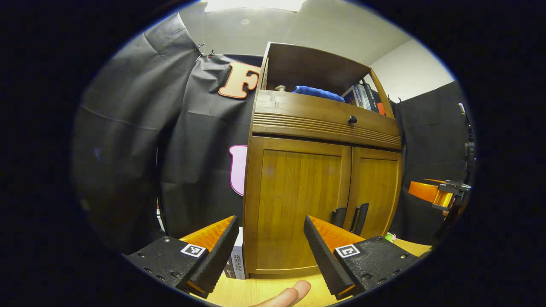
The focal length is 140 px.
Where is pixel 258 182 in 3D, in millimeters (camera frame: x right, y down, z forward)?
(-31, 66, 295)

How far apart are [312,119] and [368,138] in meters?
0.189

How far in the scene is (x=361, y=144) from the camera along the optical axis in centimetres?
33.6

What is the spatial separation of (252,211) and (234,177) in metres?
0.409

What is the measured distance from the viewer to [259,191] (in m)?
0.293

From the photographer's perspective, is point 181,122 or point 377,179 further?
point 181,122

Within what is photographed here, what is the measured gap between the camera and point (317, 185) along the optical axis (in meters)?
0.311

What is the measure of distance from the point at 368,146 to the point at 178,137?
0.716 metres

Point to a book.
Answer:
(238, 262)

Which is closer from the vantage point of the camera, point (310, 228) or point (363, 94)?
point (310, 228)

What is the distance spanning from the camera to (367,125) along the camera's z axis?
33.7cm

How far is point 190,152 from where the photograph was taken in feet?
1.736

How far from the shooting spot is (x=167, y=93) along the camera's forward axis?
40.4cm

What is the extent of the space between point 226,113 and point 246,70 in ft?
1.279

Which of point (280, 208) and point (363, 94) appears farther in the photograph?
point (363, 94)

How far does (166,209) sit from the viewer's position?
412 millimetres

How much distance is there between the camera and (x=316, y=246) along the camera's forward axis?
0.088 meters

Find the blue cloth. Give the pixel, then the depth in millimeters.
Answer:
(318, 92), 365 millimeters

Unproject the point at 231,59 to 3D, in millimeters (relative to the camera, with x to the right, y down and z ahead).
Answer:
(-270, -735, 665)
